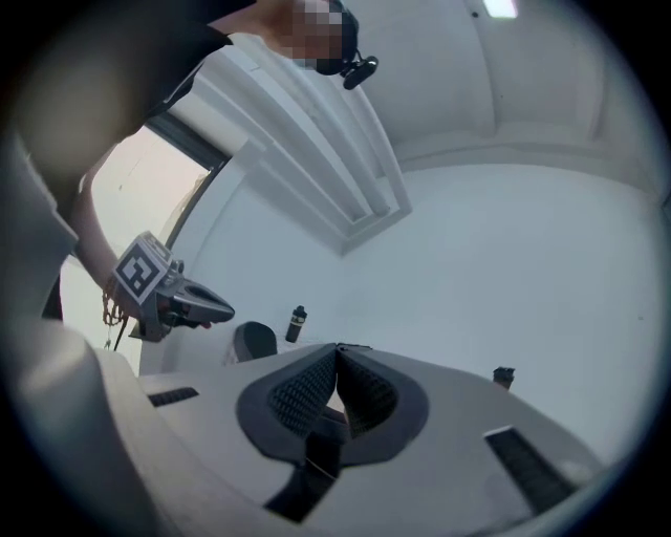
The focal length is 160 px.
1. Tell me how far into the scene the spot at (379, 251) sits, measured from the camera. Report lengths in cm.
124.3
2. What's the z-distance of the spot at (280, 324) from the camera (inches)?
40.4
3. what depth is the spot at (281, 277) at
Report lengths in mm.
1000
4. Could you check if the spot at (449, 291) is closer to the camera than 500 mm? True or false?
False
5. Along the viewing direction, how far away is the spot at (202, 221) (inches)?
22.6
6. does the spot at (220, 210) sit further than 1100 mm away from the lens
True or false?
False
